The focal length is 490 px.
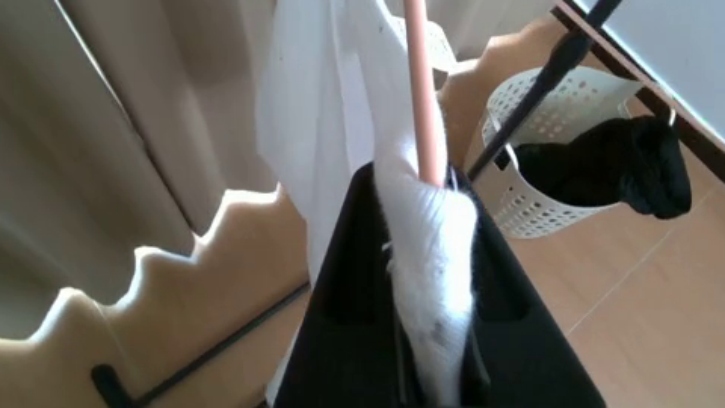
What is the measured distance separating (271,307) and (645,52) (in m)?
1.37

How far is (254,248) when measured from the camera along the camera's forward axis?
127.6 cm

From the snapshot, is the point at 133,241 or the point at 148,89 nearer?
the point at 148,89

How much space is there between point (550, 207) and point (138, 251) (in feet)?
3.10

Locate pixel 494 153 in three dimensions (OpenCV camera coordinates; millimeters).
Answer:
(211, -81, 784)

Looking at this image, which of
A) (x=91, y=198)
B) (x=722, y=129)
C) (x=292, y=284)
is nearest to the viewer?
(x=91, y=198)

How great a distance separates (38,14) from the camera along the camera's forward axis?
1.688 ft

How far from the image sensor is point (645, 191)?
1063 millimetres

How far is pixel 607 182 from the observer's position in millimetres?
1116

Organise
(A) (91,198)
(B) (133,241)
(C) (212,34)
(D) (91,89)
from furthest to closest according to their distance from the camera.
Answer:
(B) (133,241)
(A) (91,198)
(C) (212,34)
(D) (91,89)

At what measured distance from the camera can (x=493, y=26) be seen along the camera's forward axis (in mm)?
1422

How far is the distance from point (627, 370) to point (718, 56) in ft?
3.00

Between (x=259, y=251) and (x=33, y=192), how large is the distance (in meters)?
0.59

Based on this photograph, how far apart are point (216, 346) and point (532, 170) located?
0.94 metres

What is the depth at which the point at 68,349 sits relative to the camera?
1.14 meters

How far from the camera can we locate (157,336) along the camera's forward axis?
1165mm

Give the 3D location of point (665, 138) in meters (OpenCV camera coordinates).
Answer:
(0.673, -0.146, 1.076)

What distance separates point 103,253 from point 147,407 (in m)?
0.37

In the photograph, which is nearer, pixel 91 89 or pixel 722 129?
pixel 91 89

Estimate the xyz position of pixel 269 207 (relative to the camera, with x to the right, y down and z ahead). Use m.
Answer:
(-0.248, 0.009, 1.325)

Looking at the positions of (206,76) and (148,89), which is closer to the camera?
(148,89)

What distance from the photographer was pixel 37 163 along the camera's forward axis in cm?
72.0

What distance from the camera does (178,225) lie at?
1063 millimetres
